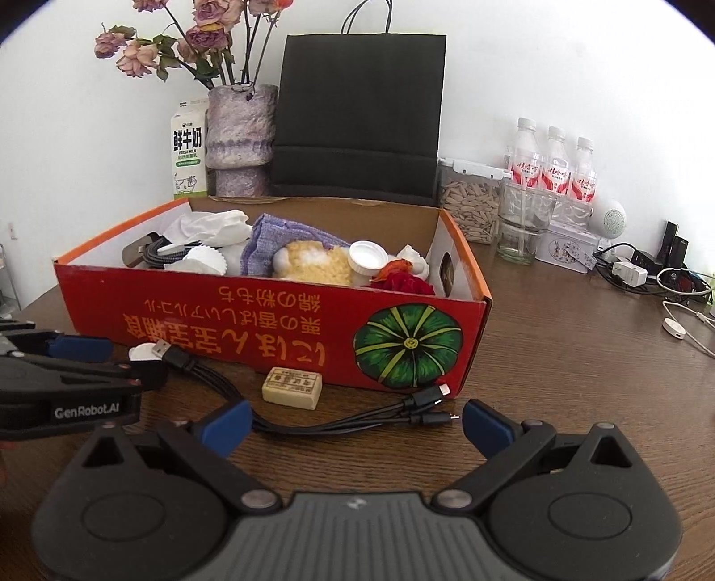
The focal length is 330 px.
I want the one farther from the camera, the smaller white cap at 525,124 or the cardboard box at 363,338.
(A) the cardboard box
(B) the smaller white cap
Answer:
(B)
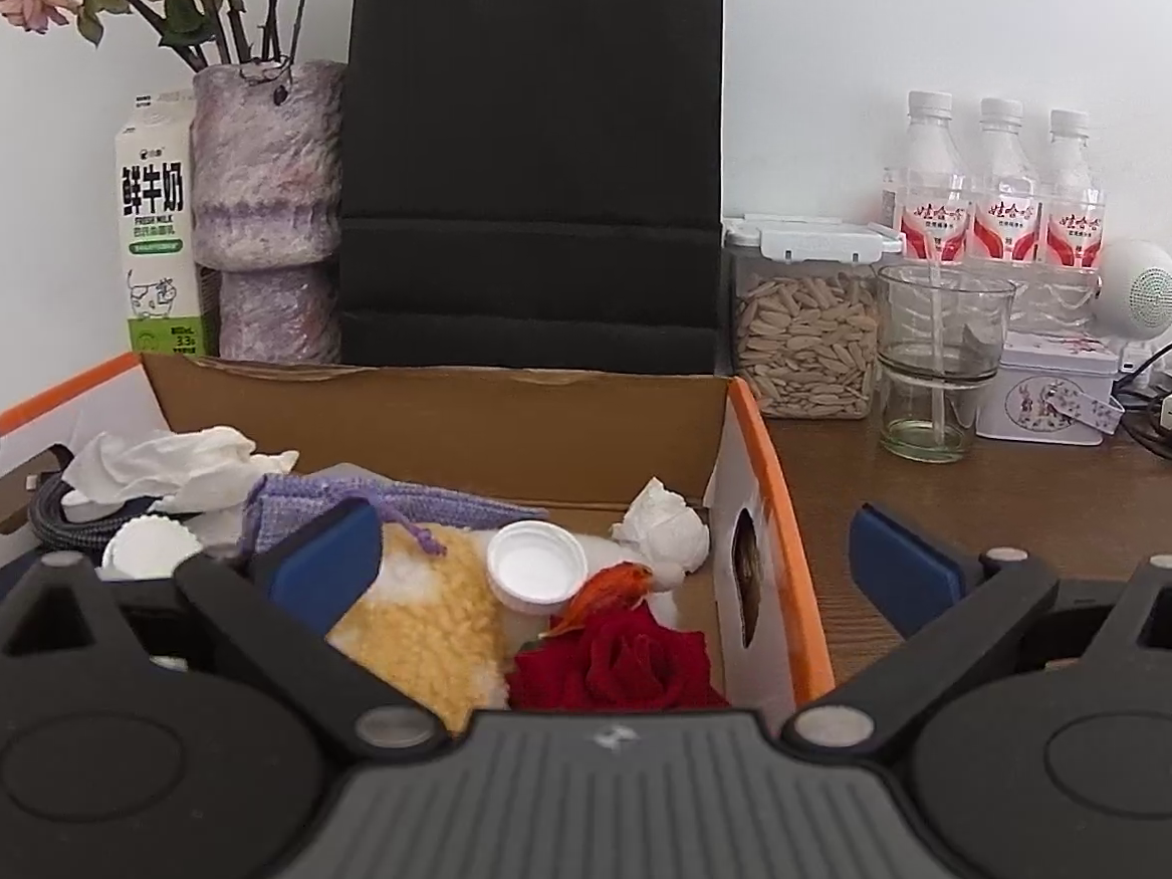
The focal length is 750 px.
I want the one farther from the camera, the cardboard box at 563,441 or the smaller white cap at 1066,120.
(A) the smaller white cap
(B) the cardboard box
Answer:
(A)
